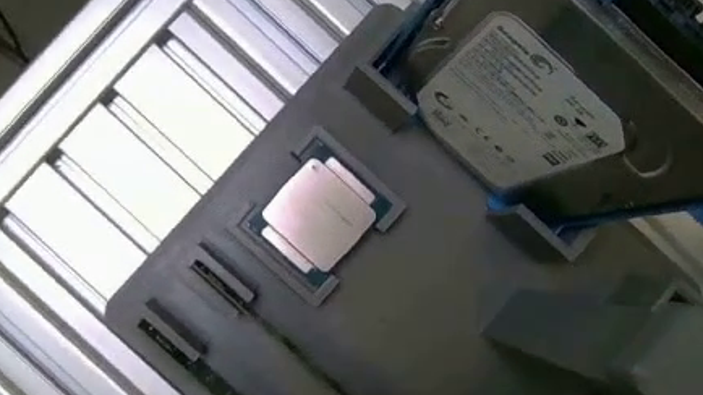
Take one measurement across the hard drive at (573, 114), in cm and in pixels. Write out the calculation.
True size: about 9.9 cm
Edges: (448, 3), (675, 205)
Size in pixels = sqrt((675 - 448)^2 + (205 - 3)^2) = 304 px
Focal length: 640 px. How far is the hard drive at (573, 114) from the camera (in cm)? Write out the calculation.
Distance = focal length * true size / size in pixels = 640 * 9.9 / 304 = 20.8 cm
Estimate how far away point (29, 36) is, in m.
1.128
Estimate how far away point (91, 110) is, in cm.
31.5
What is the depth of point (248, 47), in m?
0.315
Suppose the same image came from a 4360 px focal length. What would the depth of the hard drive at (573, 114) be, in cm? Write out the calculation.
Distance = focal length * true size / size in pixels = 4360 * 9.9 / 304 = 142.0 cm
